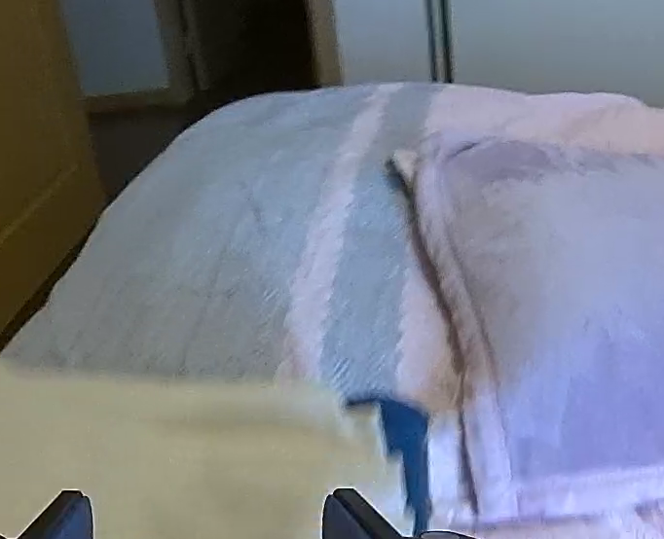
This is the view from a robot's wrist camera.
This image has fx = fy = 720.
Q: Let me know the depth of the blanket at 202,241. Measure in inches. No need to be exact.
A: 26
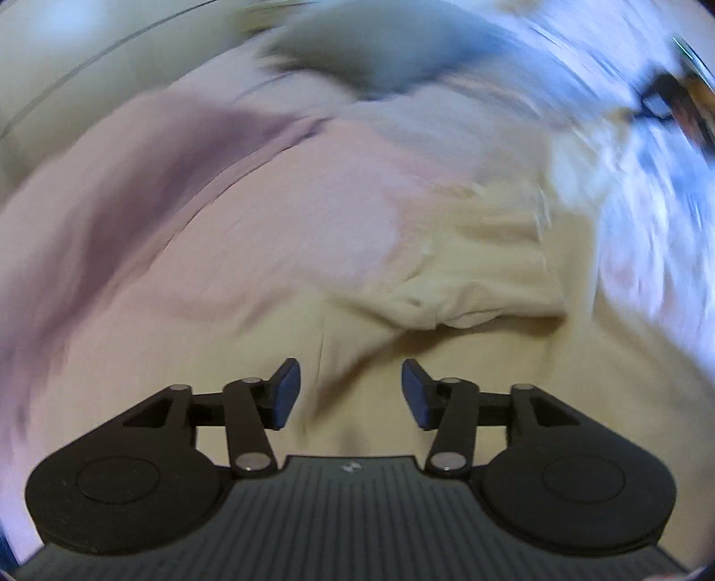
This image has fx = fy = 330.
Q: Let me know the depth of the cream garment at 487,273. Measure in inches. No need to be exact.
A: 10
